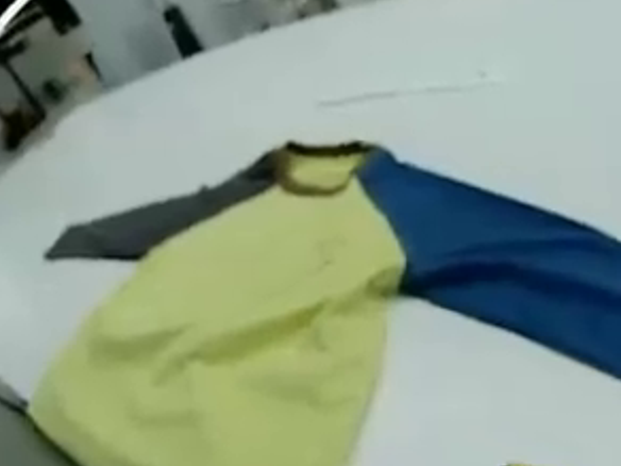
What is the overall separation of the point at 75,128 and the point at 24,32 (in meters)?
3.332

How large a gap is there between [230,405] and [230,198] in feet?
0.993

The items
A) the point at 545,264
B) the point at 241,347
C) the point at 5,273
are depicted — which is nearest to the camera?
the point at 545,264

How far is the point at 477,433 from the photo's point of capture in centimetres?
24.5

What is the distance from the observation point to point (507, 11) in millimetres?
746

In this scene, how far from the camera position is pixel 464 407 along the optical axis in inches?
10.28

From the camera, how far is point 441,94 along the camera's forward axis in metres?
0.578

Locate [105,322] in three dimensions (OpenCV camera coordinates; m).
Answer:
(-0.217, 0.094, 0.438)

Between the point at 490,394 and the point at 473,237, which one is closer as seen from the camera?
the point at 490,394

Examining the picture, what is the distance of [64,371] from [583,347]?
1.569ft

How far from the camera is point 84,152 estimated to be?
116.1 centimetres

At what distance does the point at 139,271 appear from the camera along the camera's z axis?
49.8cm

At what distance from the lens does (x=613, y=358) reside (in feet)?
0.776

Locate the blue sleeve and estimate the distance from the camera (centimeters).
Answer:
[562, 288], 28.9 centimeters

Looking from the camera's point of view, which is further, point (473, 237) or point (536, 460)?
point (473, 237)

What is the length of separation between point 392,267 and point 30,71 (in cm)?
500.4

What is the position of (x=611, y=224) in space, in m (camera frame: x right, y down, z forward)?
(0.252, -0.014, 0.316)

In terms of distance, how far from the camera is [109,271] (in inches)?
22.17
